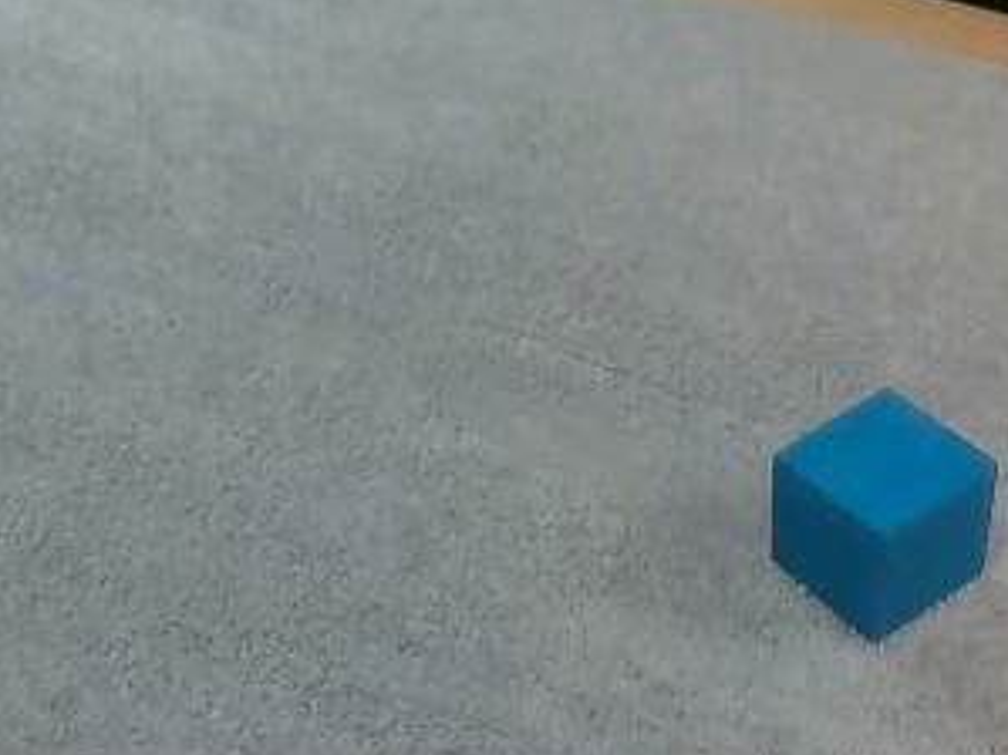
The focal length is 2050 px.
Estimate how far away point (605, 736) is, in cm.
51.6
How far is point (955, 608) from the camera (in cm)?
53.7
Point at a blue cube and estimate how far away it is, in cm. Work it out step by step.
Pixel: (878, 514)
Edges: (806, 432), (958, 584)
Span in pixels = √((958 - 806)² + (584 - 432)²) = 215 px
Actual span ≈ 5.6 cm
Depth = focal length · actual span / span in pixels = 2050 · 5.6 / 215 = 53.4 cm
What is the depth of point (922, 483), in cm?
51.8
